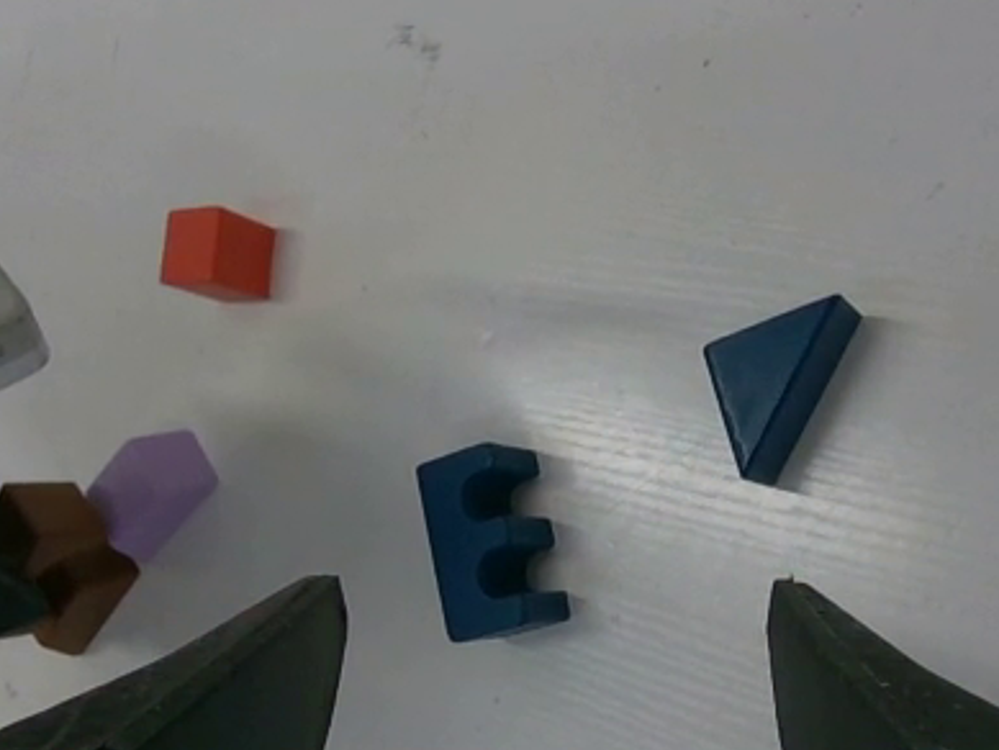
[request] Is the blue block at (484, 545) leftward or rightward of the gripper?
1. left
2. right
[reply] 1.
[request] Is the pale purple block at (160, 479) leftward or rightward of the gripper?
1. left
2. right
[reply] 1.
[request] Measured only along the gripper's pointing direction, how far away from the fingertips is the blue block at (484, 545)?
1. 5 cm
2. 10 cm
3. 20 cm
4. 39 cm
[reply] 2.
